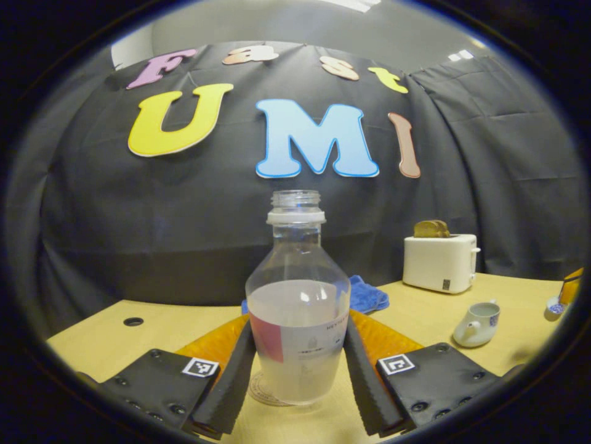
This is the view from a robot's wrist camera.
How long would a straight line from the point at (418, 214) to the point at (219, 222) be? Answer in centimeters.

70.6

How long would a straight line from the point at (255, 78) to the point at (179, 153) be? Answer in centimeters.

44.0

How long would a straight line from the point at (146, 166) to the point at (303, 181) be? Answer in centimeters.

48.3

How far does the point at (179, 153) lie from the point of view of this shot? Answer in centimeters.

47.0

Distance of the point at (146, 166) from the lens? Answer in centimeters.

44.0

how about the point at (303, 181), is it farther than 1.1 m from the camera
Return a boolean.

false

